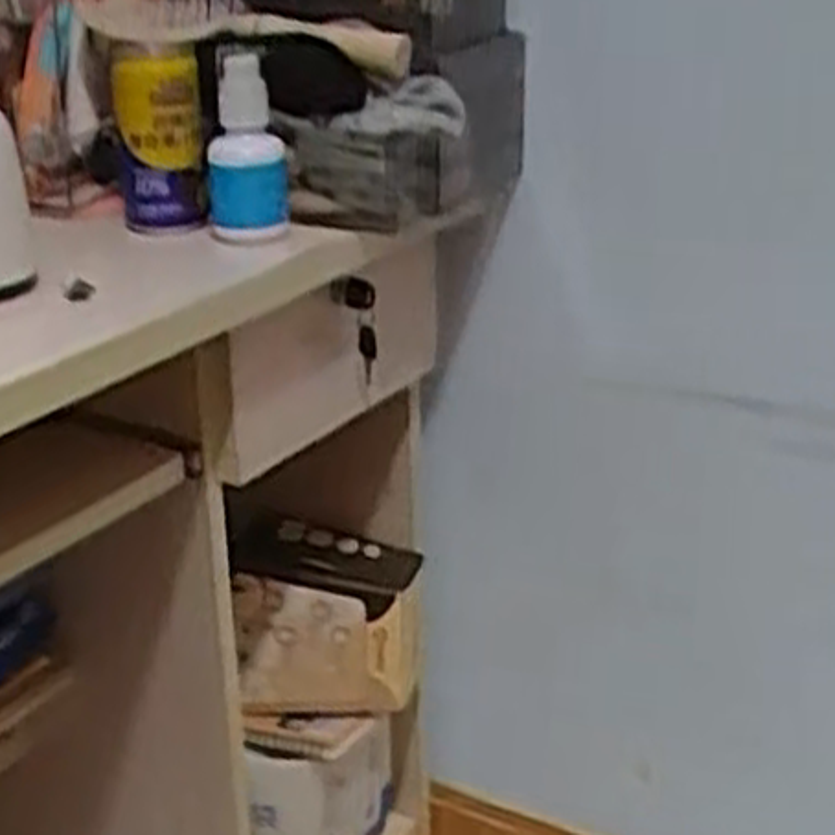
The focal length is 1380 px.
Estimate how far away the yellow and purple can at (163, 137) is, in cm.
90.1
